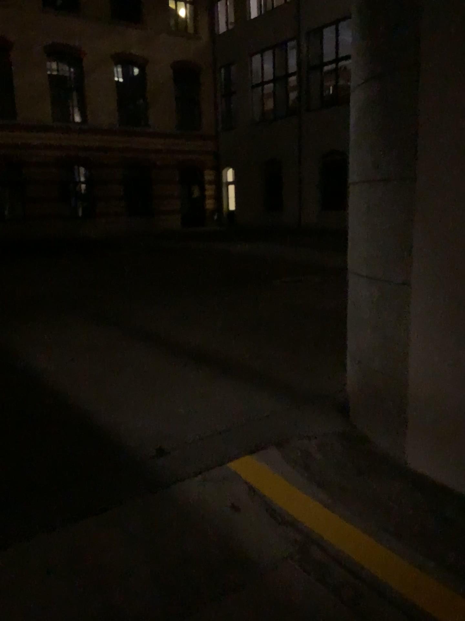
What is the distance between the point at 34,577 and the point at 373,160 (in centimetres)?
244

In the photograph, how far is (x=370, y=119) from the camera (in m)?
2.68

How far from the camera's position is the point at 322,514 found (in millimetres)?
2357

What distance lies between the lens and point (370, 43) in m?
2.64

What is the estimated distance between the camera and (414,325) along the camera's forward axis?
8.44 ft

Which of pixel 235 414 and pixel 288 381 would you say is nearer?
pixel 235 414

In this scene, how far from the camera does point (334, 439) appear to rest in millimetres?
3035

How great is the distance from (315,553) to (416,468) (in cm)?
82

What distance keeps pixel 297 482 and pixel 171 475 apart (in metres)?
0.65

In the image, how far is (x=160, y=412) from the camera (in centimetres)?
356

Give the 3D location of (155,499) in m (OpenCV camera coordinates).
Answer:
(-0.37, 0.94, 2.49)

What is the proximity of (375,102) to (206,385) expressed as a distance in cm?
237

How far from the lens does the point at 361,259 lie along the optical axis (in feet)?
9.81

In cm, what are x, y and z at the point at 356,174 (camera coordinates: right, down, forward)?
(69, -72, 289)

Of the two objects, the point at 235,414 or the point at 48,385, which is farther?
the point at 48,385

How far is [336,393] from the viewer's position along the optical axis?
3.80m

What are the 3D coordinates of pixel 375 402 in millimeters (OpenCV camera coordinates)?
(814, 559, 2938)

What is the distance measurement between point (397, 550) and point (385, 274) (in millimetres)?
1312

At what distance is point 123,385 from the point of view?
416 centimetres

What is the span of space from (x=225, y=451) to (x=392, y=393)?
0.98m
